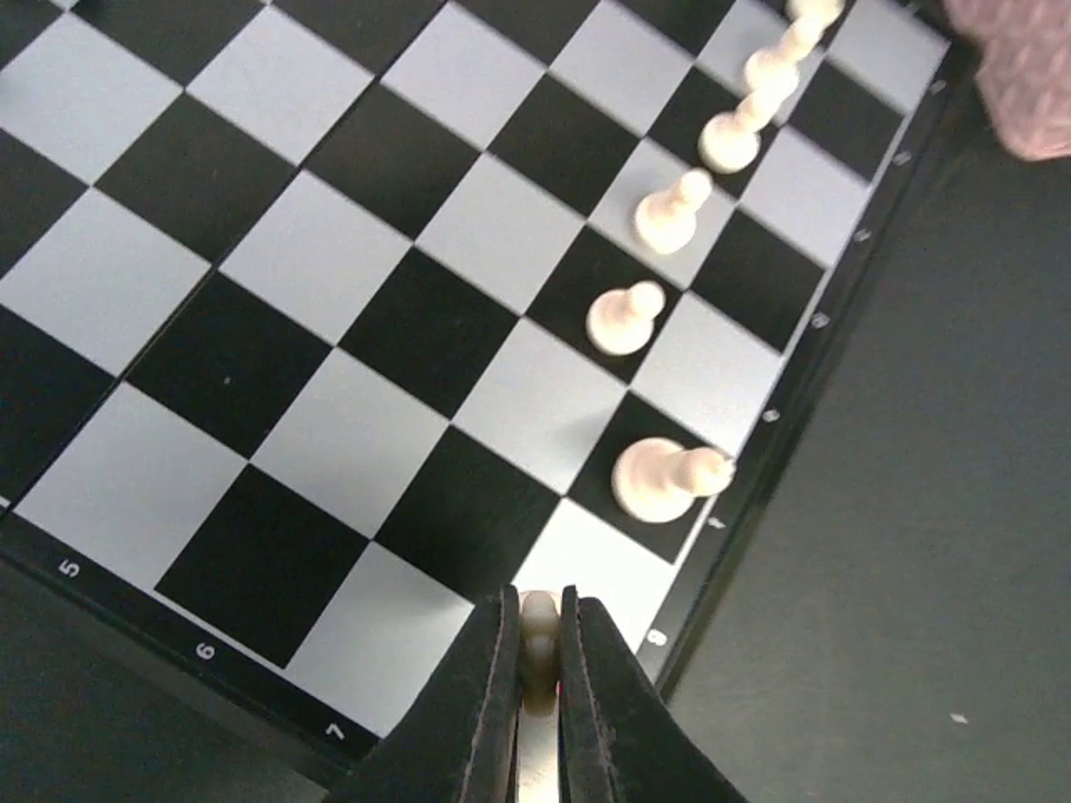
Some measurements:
<question>How wide is the white pawn @ <623, 317>, for grasping purposes? Answer in centimeters. Answer in a sentence.</question>
<answer>It measures about 1.5cm.</answer>
<question>Can you see whether the white pawn @ <623, 317> or the pink tray is farther from the camera? Tell me briefly.</question>
<answer>The pink tray, by depth.</answer>
<question>What's the distance to the small black-and-white chessboard from the camera position? Answer in centimeters. Tell me briefly.</question>
<answer>Depth: 15.3cm.</answer>
